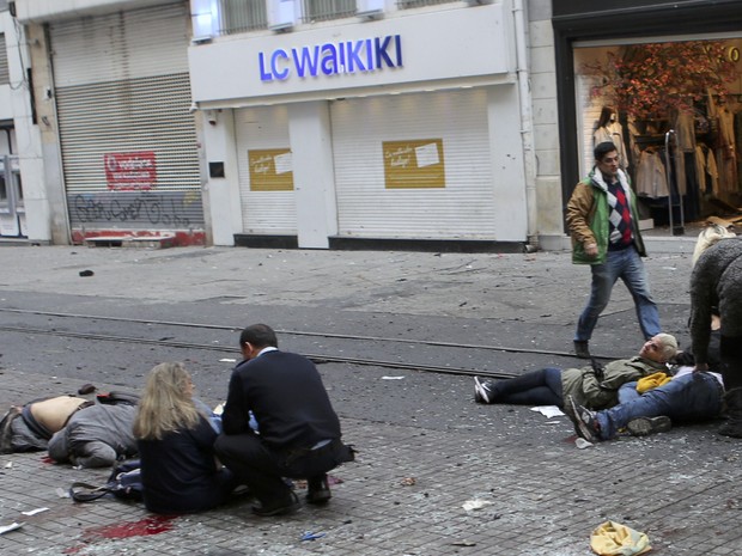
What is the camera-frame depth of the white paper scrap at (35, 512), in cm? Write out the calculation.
Opposite edges: (22, 514), (49, 508)
True size across the view ≈ 15.9 cm
Size in pixels = √((49 - 22)² + (514 - 508)²) = 28 px
Focal length ≈ 1230 px
Depth = focal length · true size / size in pixels = 1230 · 15.9 / 28 = 698.5 cm
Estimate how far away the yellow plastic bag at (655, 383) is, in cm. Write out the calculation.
Opposite edges: (636, 390), (670, 376)
True size across the view ≈ 24.8 cm
Size in pixels = √((670 - 636)² + (390 - 376)²) = 37 px
Depth = focal length · true size / size in pixels = 1230 · 24.8 / 37 = 824.4 cm
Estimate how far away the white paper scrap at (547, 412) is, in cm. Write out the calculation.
Opposite edges: (530, 410), (561, 410)
True size across the view ≈ 21.9 cm
Size in pixels = 561 - 530 = 31 px
Depth = focal length · true size / size in pixels = 1230 · 21.9 / 31 = 868.9 cm
